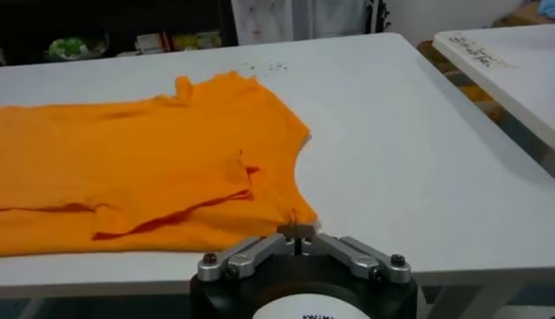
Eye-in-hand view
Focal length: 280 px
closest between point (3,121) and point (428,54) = point (3,121)
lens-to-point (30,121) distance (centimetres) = 45.9
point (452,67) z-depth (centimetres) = 154.5
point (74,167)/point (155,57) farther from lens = point (155,57)
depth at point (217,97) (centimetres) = 47.6
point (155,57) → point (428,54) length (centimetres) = 175.6
